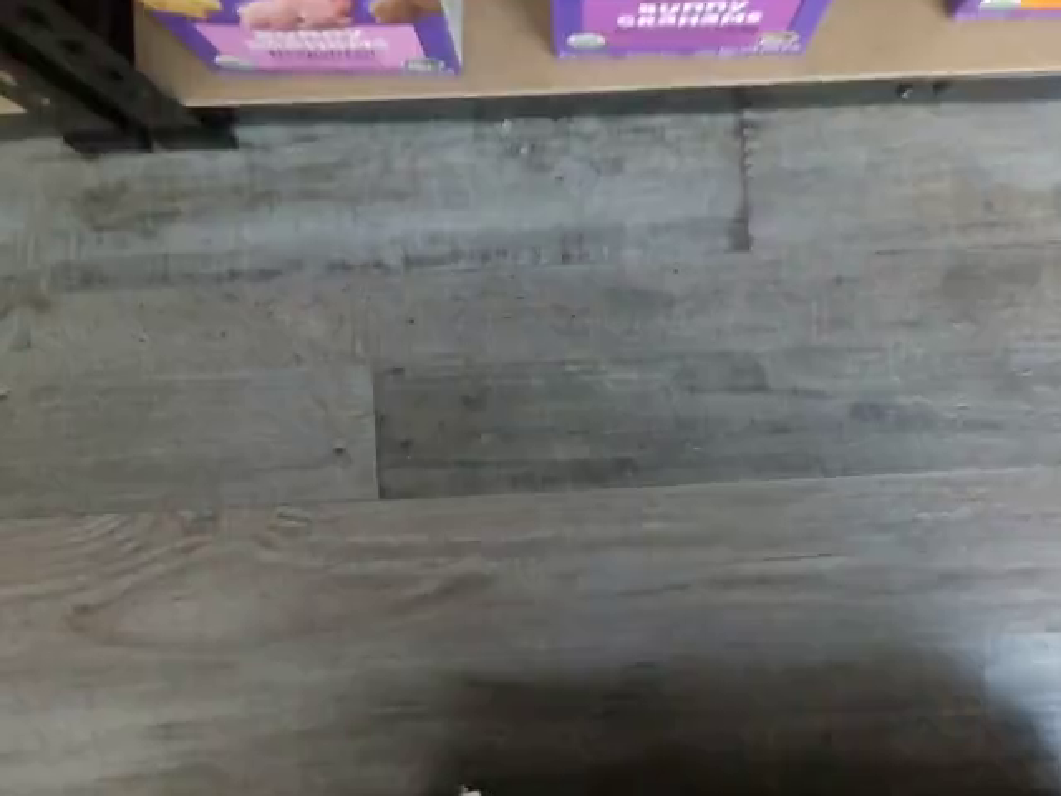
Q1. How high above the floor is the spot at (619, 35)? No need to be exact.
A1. It's 0.11 metres up.

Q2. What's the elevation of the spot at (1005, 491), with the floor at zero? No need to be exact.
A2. Its height is 0.00 metres.

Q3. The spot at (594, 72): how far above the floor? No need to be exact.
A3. It's 0.07 metres up.

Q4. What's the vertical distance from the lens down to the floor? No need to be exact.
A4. The camera is at 0.62 metres.

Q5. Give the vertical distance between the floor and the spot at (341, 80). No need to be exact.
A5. It's 0.08 metres up.

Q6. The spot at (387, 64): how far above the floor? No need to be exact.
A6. It's 0.10 metres up.

